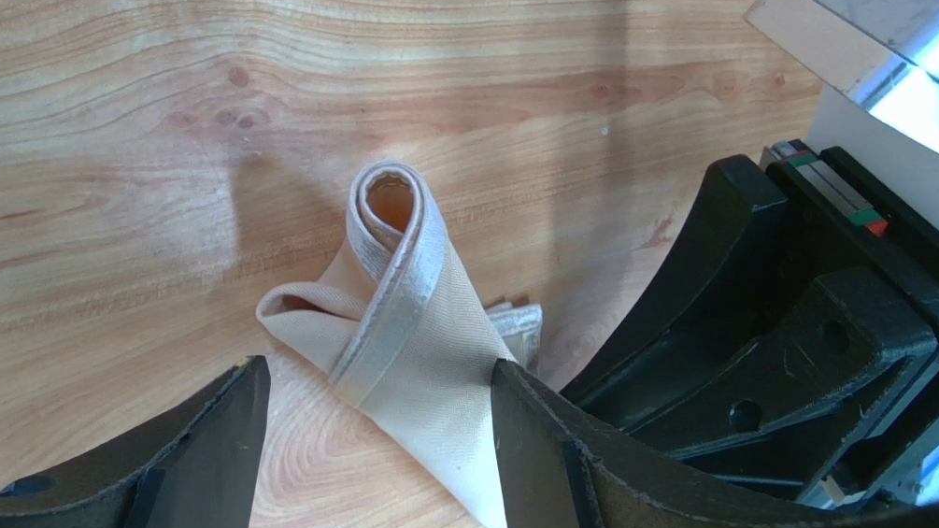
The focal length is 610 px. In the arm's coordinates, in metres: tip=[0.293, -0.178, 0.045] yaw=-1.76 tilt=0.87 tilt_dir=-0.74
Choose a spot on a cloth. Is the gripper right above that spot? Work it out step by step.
Cloth: at (388, 322)
Spot straight below the gripper: (379, 376)
Gap right in the picture ≈ -0.003 m
Gap up in the picture ≈ 0.016 m
Picture right, in the arm's axes = (cos(yaw), sin(yaw)) = (cos(-1.76), sin(-1.76)) = (-0.188, -0.982)
Picture up, in the arm's axes = (-sin(yaw), cos(yaw)) = (0.982, -0.188)
Move = gap right × picture right + gap up × picture up = -0.003 × (-0.188, -0.982) + 0.016 × (0.982, -0.188) = (0.016, 0.000) m
Target = tip + move = (0.293, -0.178) + (0.016, 0.000) = (0.309, -0.178) m
Length of the move = √(0.016² + 0.000²) = 0.016 m
Lined up (within 0.02 m)? 0.016 < 0.02, so yes
